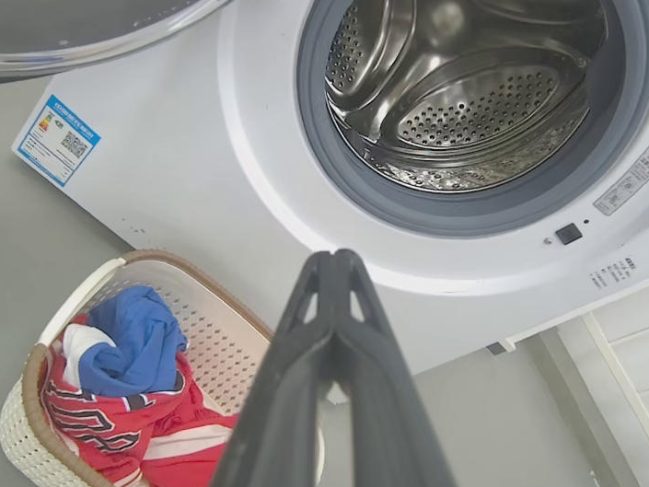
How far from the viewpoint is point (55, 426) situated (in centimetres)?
40.6

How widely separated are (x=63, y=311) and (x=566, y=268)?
1.721 feet

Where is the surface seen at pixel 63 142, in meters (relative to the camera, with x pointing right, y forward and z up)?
(-0.313, 0.545, 0.121)

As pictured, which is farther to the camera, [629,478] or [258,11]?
[629,478]

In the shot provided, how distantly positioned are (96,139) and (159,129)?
0.088 metres

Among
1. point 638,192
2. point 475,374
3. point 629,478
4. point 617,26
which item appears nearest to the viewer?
point 617,26

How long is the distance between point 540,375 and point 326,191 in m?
1.490

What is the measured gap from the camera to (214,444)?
53.8cm

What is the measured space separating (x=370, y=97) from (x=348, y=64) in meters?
0.074

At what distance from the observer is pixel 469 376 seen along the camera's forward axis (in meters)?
1.235

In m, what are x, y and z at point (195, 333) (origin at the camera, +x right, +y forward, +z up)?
(-0.164, 0.578, -0.114)

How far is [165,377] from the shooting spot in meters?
0.438

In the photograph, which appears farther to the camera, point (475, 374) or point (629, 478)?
point (629, 478)

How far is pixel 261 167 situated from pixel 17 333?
32.5 centimetres

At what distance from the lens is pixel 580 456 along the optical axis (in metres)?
1.546

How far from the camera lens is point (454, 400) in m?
1.118

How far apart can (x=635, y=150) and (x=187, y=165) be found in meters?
0.484

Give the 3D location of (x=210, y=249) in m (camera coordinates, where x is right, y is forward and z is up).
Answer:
(-0.151, 0.602, -0.009)

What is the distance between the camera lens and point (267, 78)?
0.472 m

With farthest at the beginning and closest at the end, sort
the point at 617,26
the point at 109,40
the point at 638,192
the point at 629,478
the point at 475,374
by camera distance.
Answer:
the point at 629,478 > the point at 475,374 > the point at 638,192 > the point at 617,26 > the point at 109,40

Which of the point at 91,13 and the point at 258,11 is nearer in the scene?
the point at 91,13

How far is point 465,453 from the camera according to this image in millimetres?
1034

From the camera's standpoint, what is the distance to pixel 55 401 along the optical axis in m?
0.392
